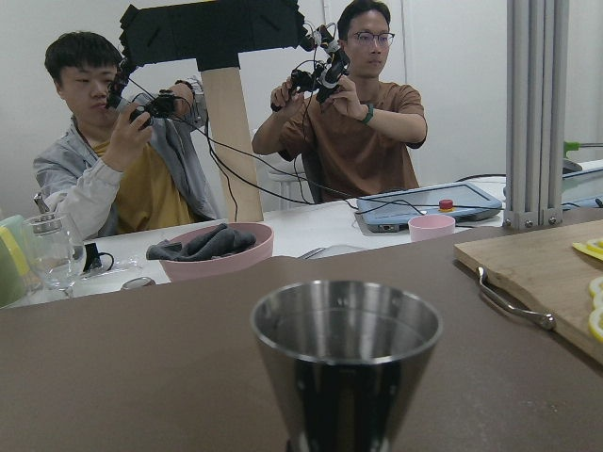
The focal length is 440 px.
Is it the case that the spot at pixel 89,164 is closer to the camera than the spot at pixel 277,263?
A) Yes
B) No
B
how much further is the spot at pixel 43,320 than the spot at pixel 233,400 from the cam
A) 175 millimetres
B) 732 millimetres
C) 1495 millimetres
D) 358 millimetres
A
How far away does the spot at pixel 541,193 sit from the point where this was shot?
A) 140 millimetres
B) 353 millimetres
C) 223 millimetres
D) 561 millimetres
D
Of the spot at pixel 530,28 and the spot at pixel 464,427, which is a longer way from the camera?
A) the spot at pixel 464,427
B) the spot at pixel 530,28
B
